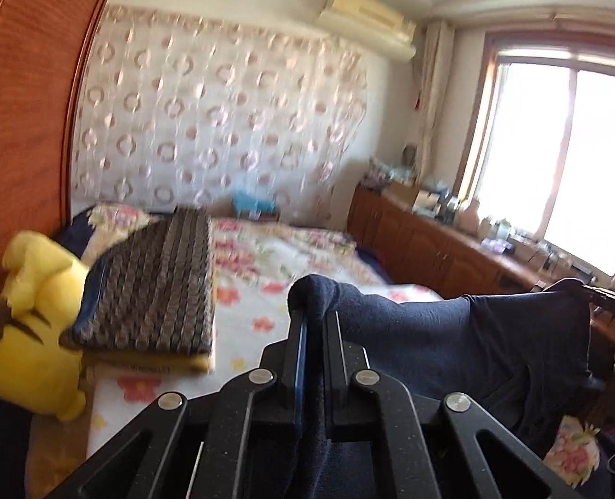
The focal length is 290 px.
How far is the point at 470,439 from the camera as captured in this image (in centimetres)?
4.8

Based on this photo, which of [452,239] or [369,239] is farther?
[369,239]

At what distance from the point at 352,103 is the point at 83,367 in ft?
7.779

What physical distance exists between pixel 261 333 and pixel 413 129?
244.4 centimetres

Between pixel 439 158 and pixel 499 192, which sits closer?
pixel 499 192

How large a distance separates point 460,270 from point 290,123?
1545 mm

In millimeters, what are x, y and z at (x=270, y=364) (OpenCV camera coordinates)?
(-12, 36, 87)

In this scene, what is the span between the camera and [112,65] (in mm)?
1400

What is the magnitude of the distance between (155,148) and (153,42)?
2.578ft

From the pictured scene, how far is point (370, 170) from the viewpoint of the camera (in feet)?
7.601

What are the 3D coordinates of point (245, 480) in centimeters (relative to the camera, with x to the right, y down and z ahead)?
(-1.3, 4.6, 4.4)

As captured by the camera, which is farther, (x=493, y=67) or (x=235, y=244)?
(x=493, y=67)

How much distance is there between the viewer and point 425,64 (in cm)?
197.7

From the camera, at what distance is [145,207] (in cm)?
191.8

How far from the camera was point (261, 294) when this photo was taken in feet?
1.732

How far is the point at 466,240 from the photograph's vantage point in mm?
1528

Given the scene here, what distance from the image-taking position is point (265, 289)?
1.798 feet

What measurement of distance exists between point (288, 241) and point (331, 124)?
1.174m

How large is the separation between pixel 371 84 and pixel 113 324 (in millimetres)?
2458

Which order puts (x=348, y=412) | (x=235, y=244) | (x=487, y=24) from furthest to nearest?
(x=487, y=24)
(x=235, y=244)
(x=348, y=412)

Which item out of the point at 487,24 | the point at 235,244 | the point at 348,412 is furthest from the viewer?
the point at 487,24

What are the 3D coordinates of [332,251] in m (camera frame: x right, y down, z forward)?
(0.127, 0.009, 1.504)

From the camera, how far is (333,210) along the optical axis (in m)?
2.488
